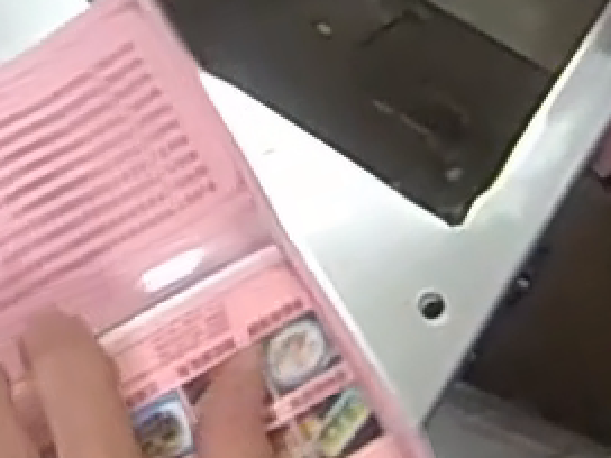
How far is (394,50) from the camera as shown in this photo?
510 mm

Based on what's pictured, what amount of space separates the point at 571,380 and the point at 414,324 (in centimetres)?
67.1

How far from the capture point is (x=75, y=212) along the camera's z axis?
1.236ft

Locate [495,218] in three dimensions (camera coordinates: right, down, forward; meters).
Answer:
(0.053, -0.003, 0.376)

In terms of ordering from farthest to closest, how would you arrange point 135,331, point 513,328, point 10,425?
point 513,328 > point 135,331 > point 10,425

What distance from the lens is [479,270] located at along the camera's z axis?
0.37 m

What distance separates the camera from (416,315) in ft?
1.20

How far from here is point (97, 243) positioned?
0.37m

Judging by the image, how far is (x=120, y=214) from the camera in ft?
1.24

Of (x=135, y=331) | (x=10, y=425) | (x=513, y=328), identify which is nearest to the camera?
(x=10, y=425)

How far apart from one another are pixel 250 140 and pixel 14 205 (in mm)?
69

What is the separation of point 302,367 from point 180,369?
3.2 centimetres

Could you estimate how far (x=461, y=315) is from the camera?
0.37 metres

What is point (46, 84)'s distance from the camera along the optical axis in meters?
0.39

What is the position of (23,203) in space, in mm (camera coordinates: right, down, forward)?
(-80, -7, 378)

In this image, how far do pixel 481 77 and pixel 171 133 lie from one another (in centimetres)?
18.4

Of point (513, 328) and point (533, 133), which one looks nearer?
point (533, 133)

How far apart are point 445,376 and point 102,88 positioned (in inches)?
5.03

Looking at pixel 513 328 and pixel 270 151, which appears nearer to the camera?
pixel 270 151

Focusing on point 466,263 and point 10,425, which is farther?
point 466,263

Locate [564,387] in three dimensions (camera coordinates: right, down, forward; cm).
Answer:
(19.3, 11.8, 100.9)

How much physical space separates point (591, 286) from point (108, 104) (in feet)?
2.25

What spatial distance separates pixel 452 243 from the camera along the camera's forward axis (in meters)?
0.37
